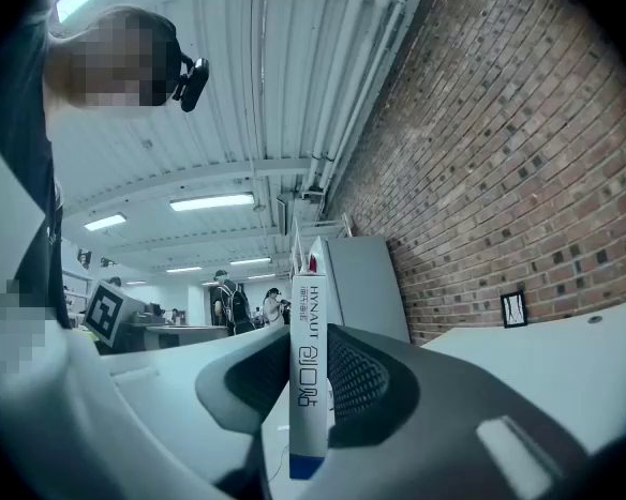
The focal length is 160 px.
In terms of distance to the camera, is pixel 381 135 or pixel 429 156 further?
pixel 381 135

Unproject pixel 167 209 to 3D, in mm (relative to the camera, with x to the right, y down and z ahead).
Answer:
(-2626, -729, 2282)

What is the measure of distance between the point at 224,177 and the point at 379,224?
1934 millimetres

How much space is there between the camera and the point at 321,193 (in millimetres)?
2226

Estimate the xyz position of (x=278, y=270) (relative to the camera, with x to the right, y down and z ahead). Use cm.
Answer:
(-100.3, 58.8, 456.9)

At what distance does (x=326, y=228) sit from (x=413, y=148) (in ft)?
3.925

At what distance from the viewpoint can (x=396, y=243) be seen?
3.988 ft

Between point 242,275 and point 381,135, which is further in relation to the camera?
point 242,275

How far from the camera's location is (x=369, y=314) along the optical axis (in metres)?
1.029

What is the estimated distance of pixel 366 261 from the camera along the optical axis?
1.154m

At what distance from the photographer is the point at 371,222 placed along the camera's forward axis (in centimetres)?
152.0

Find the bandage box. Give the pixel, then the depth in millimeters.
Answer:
(308, 354), 95 millimeters

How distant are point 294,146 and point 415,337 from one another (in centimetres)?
238.5

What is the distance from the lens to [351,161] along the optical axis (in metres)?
1.719

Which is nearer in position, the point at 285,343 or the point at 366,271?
the point at 285,343

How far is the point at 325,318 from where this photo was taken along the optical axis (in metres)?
0.099

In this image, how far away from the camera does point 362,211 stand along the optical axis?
5.396 feet

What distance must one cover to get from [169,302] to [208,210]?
3781mm
